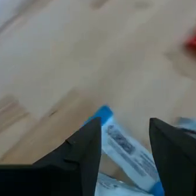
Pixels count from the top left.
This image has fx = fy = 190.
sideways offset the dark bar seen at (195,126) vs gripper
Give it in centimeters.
Just about 7.1 cm to the right.

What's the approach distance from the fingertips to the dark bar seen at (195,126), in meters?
0.060 m forward.

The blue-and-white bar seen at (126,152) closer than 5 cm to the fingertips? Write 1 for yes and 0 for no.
0

